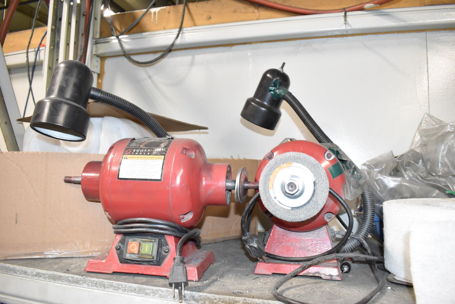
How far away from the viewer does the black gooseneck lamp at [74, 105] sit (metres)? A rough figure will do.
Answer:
0.70
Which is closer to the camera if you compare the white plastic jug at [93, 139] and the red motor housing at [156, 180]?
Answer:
red motor housing
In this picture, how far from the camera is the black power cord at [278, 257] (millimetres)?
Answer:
692
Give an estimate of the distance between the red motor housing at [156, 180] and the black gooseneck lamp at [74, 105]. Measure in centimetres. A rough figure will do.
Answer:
23
